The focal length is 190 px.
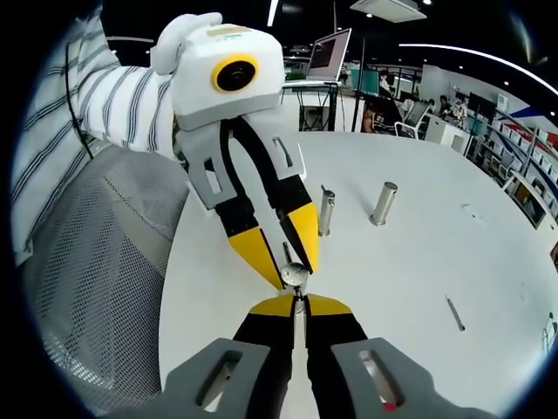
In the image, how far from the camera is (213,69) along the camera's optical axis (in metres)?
0.068

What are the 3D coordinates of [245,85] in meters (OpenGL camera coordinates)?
(-0.026, 0.075, -0.088)

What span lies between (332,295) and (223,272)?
0.122 metres

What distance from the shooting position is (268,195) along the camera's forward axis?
13.4 centimetres

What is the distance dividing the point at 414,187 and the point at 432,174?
155 millimetres

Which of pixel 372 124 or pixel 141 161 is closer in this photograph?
pixel 141 161

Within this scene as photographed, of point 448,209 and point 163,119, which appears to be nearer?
point 163,119

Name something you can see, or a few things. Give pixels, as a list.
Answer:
- cotter pin (298,299)

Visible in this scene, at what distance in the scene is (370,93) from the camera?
4.590 feet

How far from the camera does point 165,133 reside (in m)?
0.141

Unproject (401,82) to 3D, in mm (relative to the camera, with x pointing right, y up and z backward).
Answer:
(3192, 3773, -3574)

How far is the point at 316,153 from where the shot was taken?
438 mm

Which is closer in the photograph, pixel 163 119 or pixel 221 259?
pixel 163 119

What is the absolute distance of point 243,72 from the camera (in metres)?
0.077

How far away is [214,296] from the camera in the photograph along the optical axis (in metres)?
0.171

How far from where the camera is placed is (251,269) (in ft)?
0.654

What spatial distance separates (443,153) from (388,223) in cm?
68.4

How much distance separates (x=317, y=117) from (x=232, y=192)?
257.8 centimetres
